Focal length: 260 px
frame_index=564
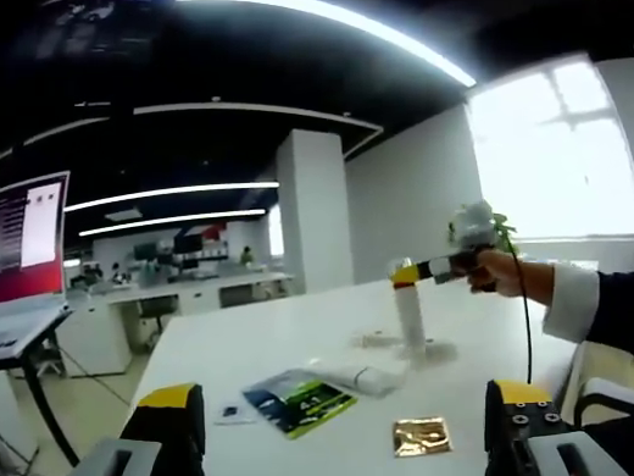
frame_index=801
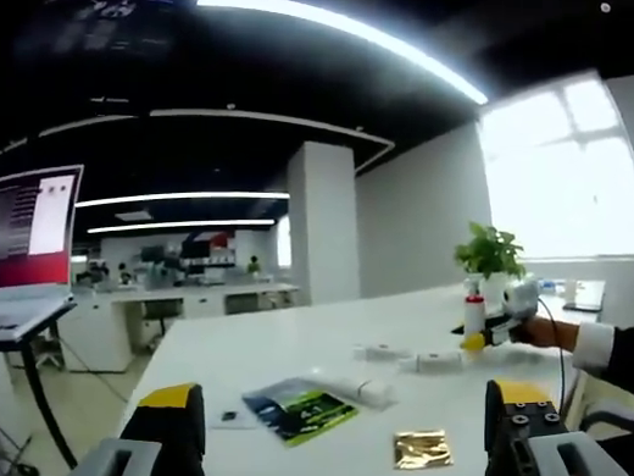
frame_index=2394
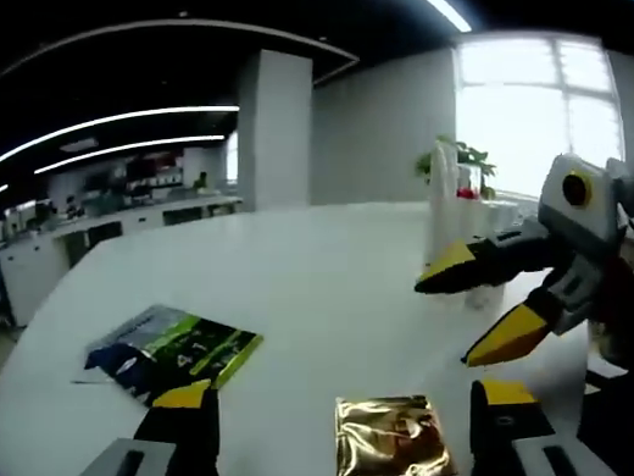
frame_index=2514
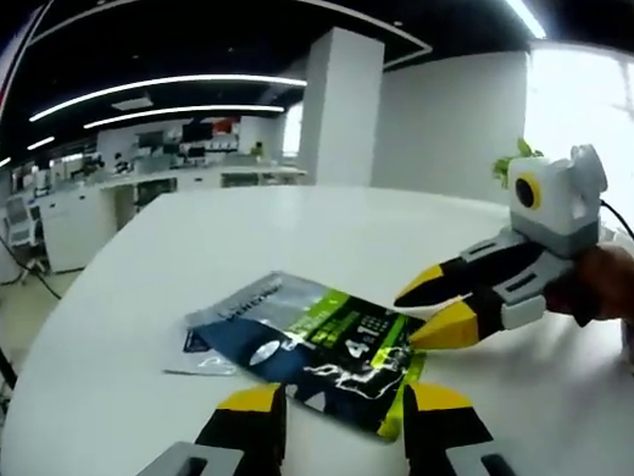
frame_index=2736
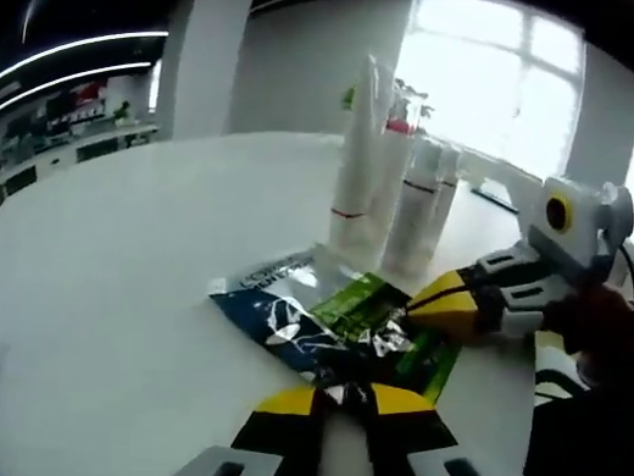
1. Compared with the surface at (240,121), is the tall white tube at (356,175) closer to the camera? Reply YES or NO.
YES
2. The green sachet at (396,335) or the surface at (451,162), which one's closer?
The green sachet at (396,335)
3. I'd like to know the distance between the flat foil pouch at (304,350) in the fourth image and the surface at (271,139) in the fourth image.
5.71 m
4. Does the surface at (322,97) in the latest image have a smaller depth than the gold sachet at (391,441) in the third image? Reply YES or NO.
NO
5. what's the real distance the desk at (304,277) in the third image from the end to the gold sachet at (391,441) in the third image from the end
0.26 m
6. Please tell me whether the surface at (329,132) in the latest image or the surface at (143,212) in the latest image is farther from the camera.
The surface at (329,132) in the latest image
